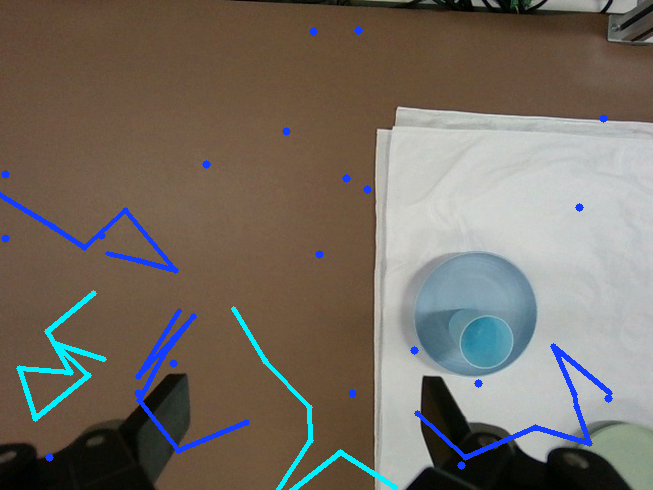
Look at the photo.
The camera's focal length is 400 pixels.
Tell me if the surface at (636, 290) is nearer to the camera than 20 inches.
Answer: no
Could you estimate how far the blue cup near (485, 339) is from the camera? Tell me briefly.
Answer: The blue cup near (485, 339) appears at a camera distance of 23.4 inches.
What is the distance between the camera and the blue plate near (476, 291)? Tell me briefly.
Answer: The blue plate near (476, 291) lies at roughly 24.9 inches from the camera.
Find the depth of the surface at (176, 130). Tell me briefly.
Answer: Along the camera's viewing axis, the surface at (176, 130) is 24.1 inches out.
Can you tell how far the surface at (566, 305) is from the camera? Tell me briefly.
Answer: The z-distance from the camera to the surface at (566, 305) is 25.4 inches.
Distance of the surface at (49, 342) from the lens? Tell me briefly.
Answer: The camera is separated from the surface at (49, 342) by 24.3 inches.
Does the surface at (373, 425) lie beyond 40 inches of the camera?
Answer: no
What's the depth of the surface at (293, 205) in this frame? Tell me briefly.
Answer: The surface at (293, 205) is at a depth of 24.6 inches.
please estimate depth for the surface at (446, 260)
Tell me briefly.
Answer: From where the picture was taken, the surface at (446, 260) is about 24.8 inches away.
